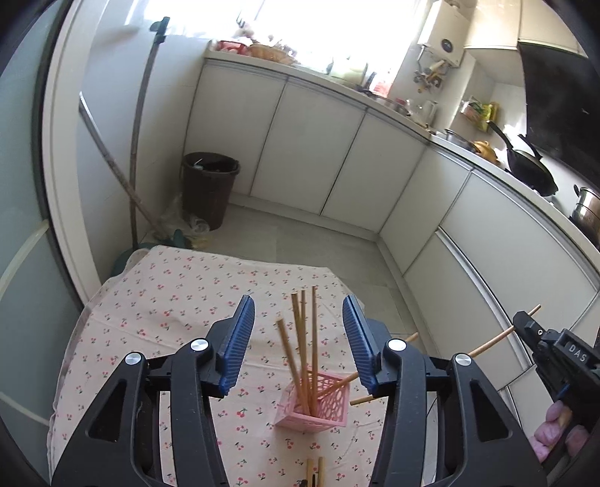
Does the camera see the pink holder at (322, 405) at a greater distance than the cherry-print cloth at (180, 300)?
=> no
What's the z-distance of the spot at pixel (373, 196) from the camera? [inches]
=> 48.8 in
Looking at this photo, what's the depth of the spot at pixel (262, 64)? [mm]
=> 777 mm
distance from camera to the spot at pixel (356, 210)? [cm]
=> 129.4 cm
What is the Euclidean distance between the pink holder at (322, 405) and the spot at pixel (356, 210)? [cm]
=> 112.6 cm
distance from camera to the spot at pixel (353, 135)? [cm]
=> 102.2 cm
